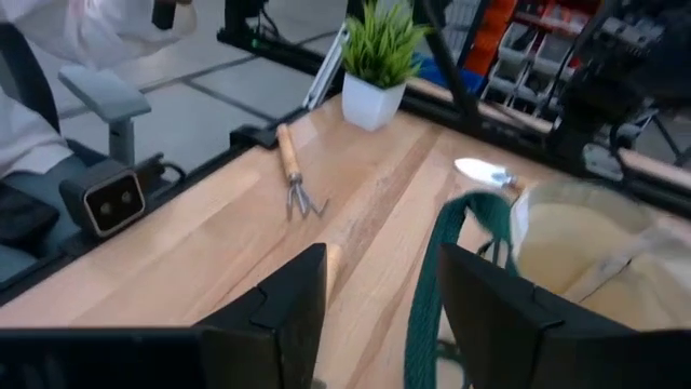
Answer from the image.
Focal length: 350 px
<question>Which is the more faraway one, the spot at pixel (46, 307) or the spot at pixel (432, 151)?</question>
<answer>the spot at pixel (432, 151)</answer>
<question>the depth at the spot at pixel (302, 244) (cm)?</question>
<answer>32.0 cm</answer>
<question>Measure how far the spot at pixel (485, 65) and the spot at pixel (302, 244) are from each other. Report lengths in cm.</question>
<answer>231.6 cm</answer>
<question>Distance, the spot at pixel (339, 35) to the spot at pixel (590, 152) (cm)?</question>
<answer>41.4 cm</answer>
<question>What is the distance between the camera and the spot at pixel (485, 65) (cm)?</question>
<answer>224.7 cm</answer>
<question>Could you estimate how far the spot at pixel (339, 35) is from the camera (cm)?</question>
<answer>53.8 cm</answer>
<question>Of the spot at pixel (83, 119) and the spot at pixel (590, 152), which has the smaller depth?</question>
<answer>the spot at pixel (590, 152)</answer>
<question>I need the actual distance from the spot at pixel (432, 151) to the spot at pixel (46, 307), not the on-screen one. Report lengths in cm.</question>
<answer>43.6 cm</answer>
